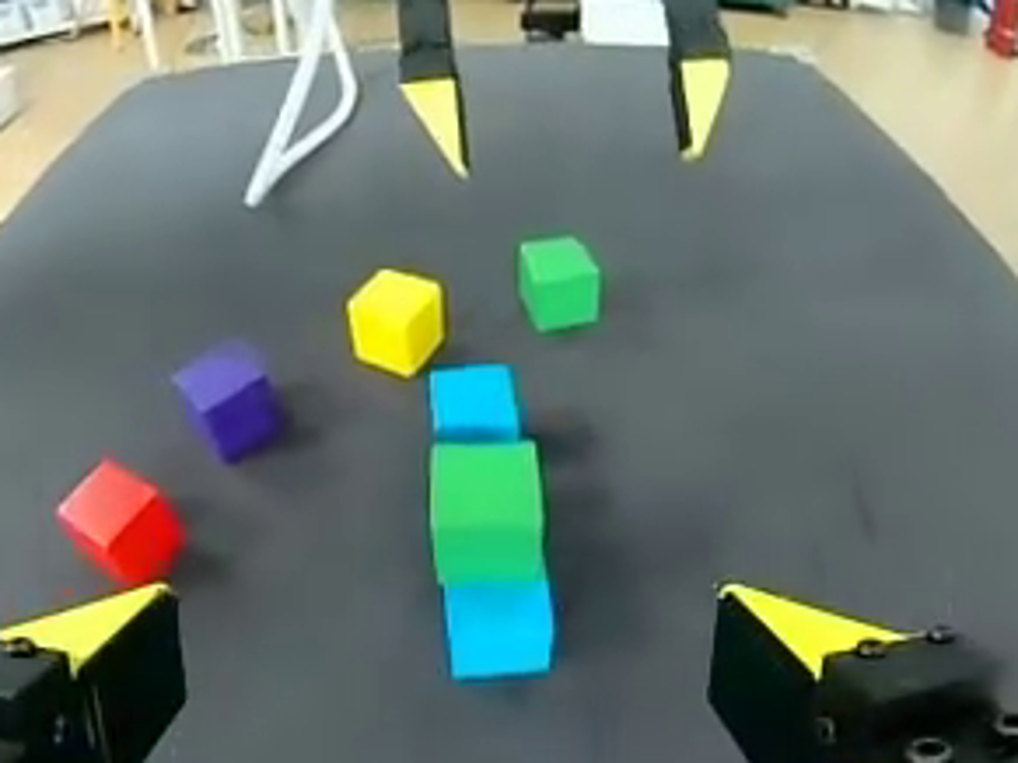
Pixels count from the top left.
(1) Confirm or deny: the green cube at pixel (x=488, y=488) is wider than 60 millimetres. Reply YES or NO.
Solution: NO.
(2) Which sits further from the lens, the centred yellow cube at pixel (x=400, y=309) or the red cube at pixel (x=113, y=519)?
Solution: centred yellow cube
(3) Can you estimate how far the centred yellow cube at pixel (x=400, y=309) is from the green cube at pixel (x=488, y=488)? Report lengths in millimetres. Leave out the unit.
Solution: 130
